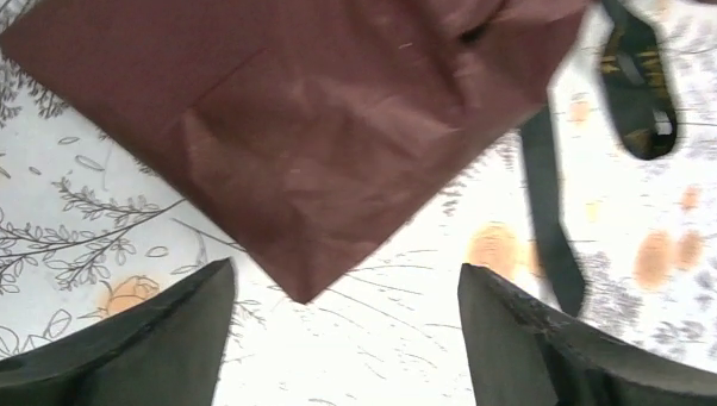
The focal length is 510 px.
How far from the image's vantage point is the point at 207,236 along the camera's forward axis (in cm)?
19.6

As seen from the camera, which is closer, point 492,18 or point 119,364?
point 119,364

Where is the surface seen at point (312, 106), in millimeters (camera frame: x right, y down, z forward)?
(-14, -30, 159)

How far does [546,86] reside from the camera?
197 mm

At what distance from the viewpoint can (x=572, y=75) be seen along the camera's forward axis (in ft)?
0.922

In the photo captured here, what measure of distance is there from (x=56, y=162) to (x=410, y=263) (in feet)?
0.500

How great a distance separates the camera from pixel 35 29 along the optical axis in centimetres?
14.5

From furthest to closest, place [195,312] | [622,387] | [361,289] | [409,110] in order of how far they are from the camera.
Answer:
[361,289], [409,110], [195,312], [622,387]

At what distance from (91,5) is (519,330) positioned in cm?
14.2

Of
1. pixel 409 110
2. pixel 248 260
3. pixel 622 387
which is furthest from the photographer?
pixel 248 260

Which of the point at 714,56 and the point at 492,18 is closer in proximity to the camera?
the point at 492,18

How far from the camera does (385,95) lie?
0.164 m

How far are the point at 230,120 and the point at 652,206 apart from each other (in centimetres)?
29.3

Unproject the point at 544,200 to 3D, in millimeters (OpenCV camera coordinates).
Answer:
(103, -1, 282)

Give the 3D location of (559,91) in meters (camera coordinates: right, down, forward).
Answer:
(0.109, -0.060, 0.278)

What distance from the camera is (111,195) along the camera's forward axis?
17.8 cm

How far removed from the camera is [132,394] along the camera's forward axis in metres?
0.081

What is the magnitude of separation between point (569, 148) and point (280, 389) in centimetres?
20.0

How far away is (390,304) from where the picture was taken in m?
0.242

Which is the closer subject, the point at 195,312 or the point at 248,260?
the point at 195,312

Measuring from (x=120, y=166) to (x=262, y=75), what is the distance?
0.215 ft

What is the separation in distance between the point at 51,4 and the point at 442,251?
0.186 metres

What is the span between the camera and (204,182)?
0.157 m
